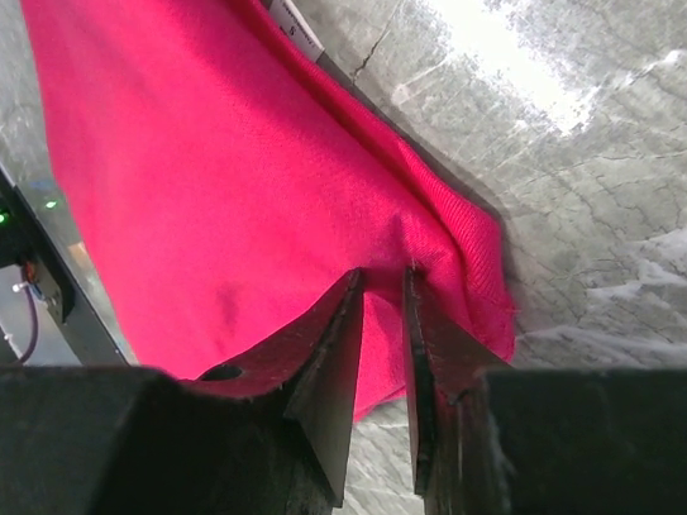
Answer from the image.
How far is the pink fabric @ 225,177 from where the fingertips are? A rough figure will do. Tell me briefly.

The distance separating the pink fabric @ 225,177 from the fingertips is 0.07m.

